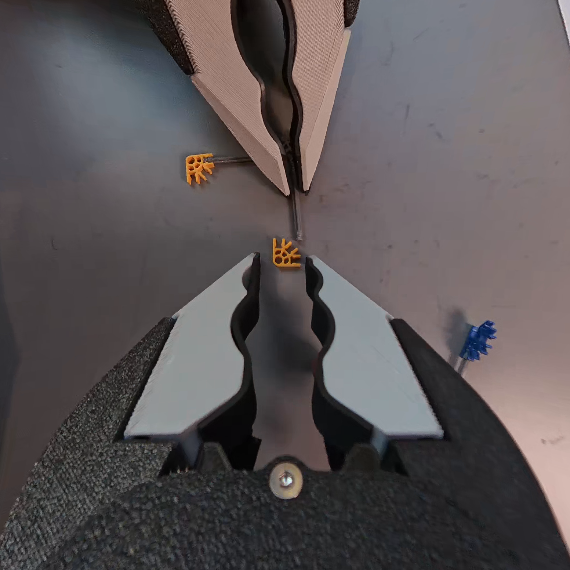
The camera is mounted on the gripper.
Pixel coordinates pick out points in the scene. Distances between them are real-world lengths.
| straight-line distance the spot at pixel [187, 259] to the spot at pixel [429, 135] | 5.8 in |
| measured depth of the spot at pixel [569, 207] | 6.2 in |
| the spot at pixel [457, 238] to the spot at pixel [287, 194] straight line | 3.6 in |
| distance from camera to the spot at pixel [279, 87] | 6.5 in |
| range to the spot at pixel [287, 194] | 6.0 in |
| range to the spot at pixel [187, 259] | 6.2 in |
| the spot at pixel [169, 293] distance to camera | 6.1 in |
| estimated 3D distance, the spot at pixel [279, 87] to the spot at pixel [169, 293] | 5.0 in |
